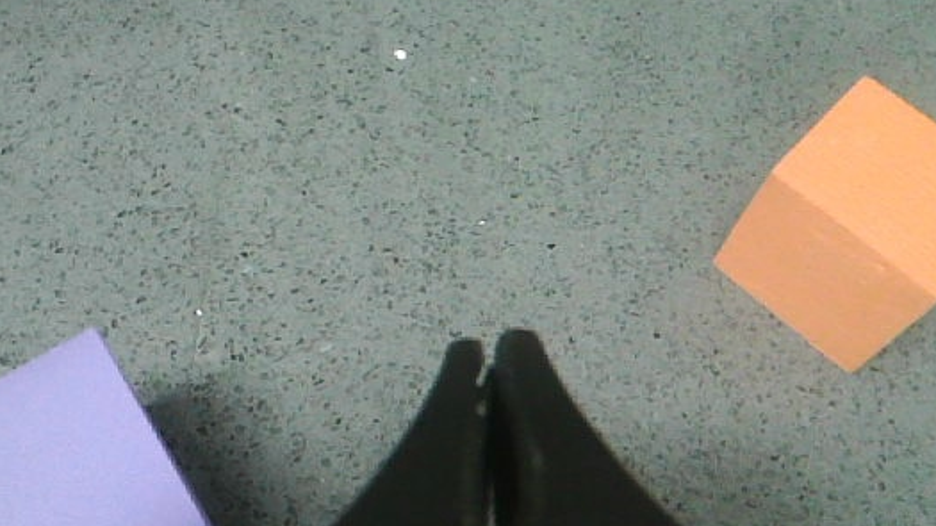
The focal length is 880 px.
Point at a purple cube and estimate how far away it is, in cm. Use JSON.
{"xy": [61, 509], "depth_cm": 19.8}
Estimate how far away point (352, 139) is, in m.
0.336
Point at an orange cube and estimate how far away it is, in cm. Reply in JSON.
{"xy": [865, 223], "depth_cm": 26.7}
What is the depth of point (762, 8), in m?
0.404
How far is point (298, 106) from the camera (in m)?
0.343
